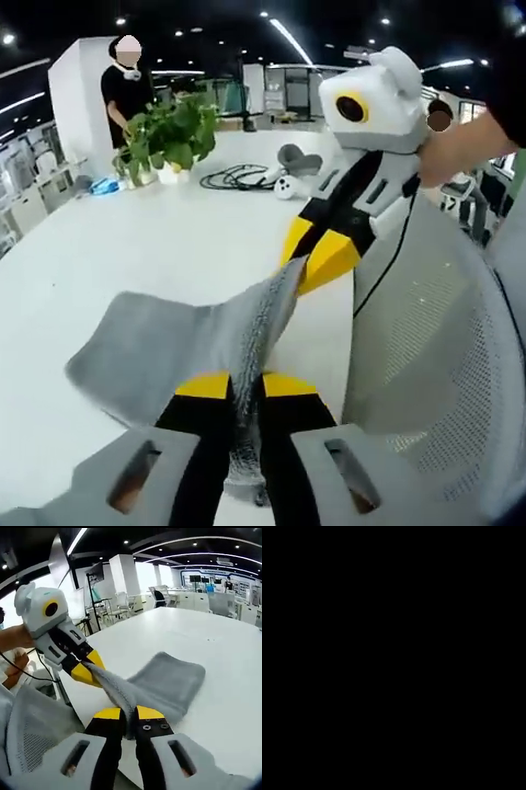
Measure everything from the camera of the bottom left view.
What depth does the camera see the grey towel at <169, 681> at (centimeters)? 32.0 cm
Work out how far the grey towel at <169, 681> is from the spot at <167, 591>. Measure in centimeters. 289.1 cm
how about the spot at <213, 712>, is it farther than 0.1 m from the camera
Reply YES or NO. YES
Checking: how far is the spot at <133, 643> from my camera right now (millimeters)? 556 mm
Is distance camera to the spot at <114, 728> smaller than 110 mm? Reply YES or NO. YES
